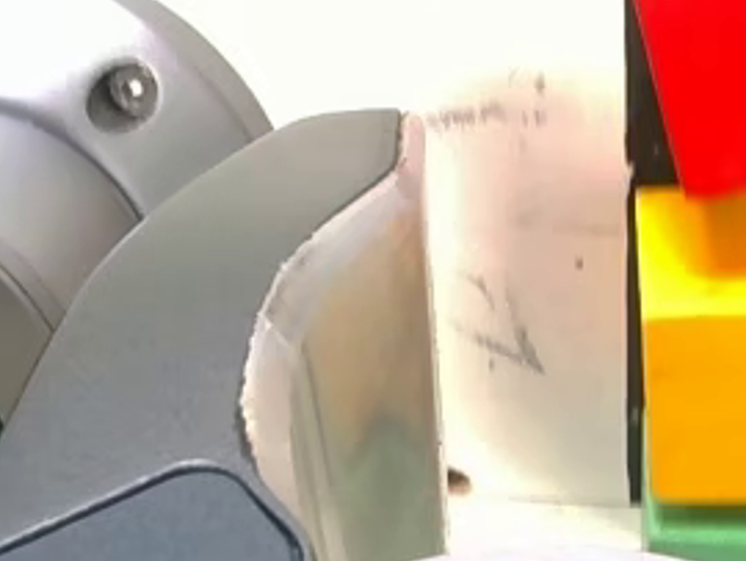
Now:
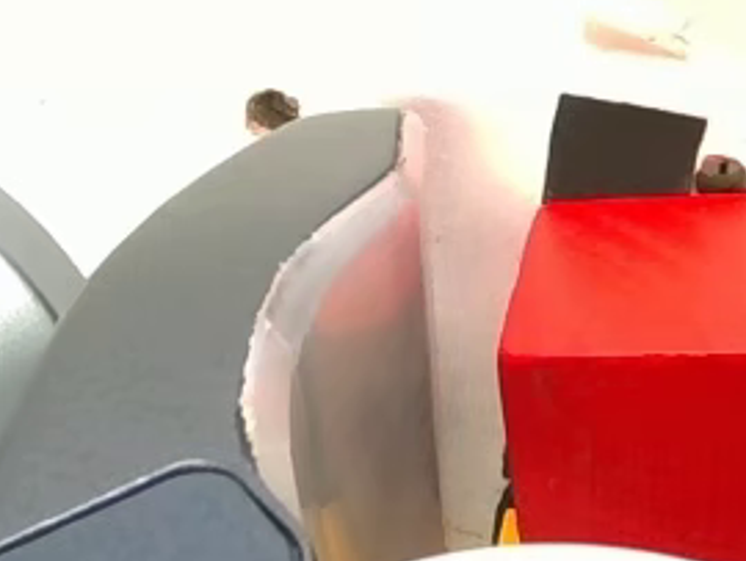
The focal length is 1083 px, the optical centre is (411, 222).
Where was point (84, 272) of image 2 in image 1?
[229, 56]
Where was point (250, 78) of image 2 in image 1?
out of view
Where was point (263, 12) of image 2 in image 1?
out of view
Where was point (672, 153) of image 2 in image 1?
out of view
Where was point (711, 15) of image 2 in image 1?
out of view
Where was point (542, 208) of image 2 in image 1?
out of view
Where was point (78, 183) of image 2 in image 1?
out of view
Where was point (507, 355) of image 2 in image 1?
out of view
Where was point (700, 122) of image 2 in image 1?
out of view
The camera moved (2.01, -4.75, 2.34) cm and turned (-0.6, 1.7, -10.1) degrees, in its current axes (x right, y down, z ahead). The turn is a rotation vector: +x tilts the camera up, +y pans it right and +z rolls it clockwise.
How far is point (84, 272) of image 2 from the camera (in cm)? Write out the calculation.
In image 1: (229, 56)
Lens distortion: small
With the camera's turn undone = (229, 56) rotated by (0.6, -1.7, 10.1) degrees = (229, 11)
Parallax in y = 11 - 272 = -261 px
Pixels from centre = 11 - 222 = -211 px
Depth = (focal length * move down - pixels from centre * move ahead) / parallax = (1083 * (-4.75) - (-211) * 2.34) / (-261) = (-5144.25 - (-493.74)) / (-261) = -4650.51 / (-261) = 17.8 cm
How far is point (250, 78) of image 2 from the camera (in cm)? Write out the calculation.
In image 1: out of view, so can't triangulate
Estimated depth ≈ 15.7 cm
